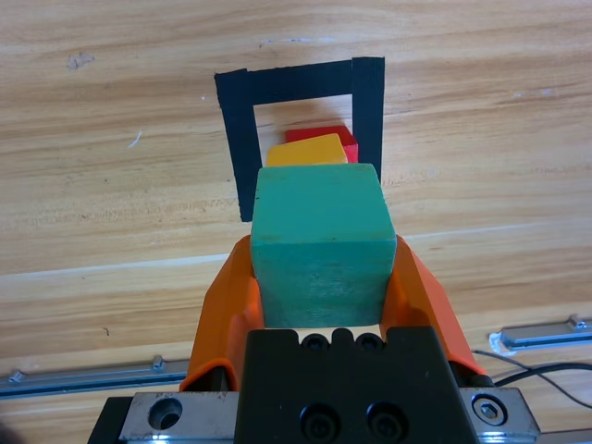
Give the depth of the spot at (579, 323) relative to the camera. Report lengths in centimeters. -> The distance from the camera to the spot at (579, 323) is 33.4 cm.
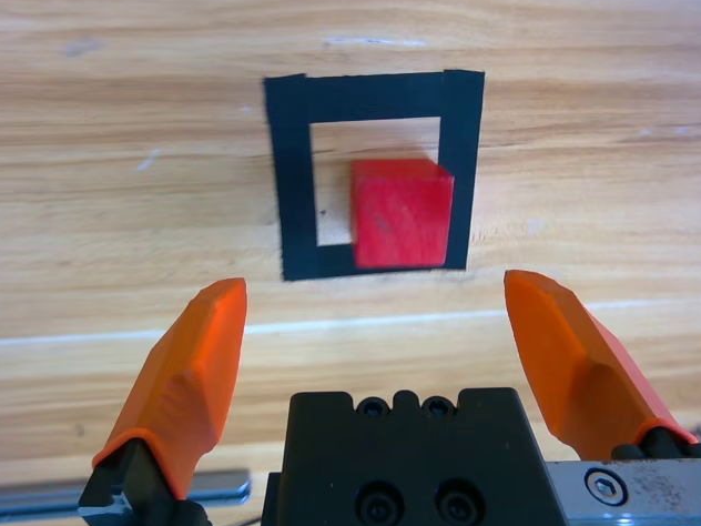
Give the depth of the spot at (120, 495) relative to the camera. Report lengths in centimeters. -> The distance from the camera to the spot at (120, 495) is 7.0 cm.
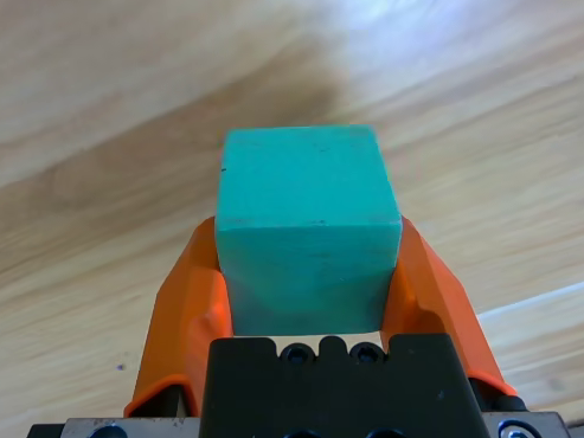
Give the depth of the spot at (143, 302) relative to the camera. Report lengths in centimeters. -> The distance from the camera to the spot at (143, 302) is 19.6 cm.
